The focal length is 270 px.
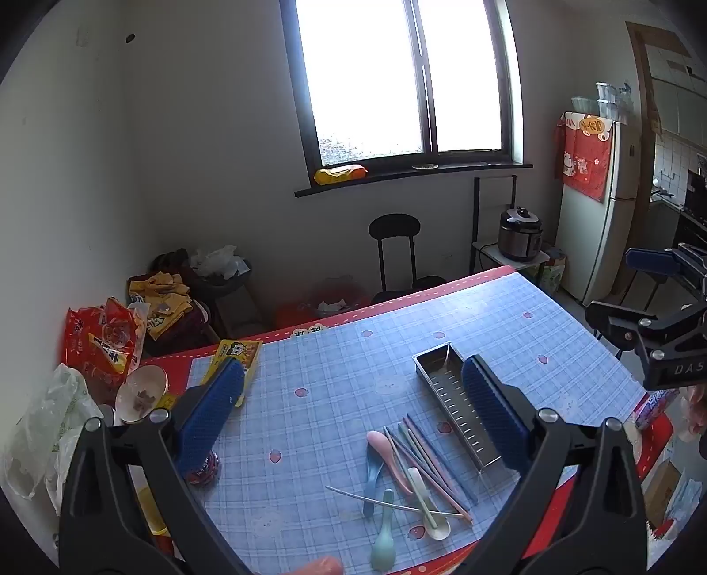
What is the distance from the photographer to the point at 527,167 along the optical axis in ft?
4.77

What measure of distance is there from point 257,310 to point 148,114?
1223 millimetres

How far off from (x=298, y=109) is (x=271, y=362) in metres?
1.12

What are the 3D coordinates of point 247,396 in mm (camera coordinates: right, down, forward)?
(-243, 256, 556)

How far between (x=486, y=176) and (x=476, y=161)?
5.44 inches

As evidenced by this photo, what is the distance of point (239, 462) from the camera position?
1.364 feet

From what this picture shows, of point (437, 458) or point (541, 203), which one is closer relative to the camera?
point (437, 458)

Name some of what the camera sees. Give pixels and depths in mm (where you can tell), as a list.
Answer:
- pink spoon (389, 454): 402 mm
- cream spoon (427, 504): 310 mm
- teal spoon (383, 538)
- blue checked tablecloth (336, 376): 585 mm
- long metal utensil tray (460, 407): 468 mm

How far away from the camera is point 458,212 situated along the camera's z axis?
152.1 centimetres

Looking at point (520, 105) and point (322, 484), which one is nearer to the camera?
point (322, 484)

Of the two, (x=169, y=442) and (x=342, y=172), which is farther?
(x=342, y=172)

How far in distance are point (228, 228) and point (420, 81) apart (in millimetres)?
1301

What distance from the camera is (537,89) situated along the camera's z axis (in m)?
1.17

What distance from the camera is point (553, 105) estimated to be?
4.075 feet

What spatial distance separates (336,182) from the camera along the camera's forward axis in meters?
1.25

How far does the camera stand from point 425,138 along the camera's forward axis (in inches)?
54.03

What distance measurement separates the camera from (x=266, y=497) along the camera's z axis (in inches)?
13.99

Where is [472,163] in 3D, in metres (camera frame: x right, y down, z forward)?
(0.728, -0.736, 1.437)
